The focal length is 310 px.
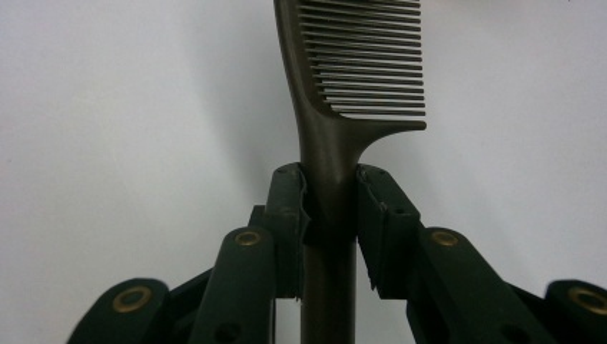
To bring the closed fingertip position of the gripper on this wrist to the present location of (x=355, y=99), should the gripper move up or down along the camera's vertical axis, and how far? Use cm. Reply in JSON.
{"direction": "up", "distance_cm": 2.8}

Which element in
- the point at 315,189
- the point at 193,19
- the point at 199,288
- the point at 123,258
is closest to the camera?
the point at 199,288

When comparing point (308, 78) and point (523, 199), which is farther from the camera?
point (523, 199)

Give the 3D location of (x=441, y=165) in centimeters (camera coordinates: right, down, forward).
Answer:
(7.5, -0.4, 16.7)

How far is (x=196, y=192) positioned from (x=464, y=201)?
0.455 ft

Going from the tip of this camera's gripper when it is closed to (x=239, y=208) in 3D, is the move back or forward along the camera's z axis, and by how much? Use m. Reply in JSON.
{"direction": "forward", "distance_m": 0.039}

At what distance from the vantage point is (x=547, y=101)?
0.181 metres

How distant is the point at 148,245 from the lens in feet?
0.470

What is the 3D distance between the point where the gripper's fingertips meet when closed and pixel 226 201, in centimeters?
6.0

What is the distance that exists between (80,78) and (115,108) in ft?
0.074

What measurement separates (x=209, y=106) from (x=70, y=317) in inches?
4.46

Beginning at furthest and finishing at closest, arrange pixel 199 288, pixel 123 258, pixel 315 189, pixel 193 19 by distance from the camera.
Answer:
pixel 193 19
pixel 123 258
pixel 315 189
pixel 199 288

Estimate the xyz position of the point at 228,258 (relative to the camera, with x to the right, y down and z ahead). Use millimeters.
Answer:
(-15, 17, 63)

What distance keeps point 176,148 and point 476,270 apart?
13.5cm

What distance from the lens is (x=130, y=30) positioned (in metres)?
0.157

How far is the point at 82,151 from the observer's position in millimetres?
146

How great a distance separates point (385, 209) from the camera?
7.4 centimetres

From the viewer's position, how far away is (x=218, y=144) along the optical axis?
154 mm

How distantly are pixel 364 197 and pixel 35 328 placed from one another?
0.153m

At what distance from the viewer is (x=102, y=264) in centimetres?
14.0

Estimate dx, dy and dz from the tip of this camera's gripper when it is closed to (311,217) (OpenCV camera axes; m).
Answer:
(-0.006, 0.005, -0.022)

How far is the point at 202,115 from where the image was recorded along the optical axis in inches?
6.12

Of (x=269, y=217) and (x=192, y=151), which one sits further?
(x=192, y=151)

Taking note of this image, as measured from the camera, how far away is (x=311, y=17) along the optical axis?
8.2 centimetres

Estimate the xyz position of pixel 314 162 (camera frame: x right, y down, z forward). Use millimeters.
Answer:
(3, -3, 86)

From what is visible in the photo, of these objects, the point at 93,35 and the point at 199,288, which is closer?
the point at 199,288

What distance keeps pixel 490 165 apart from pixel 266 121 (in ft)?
0.409
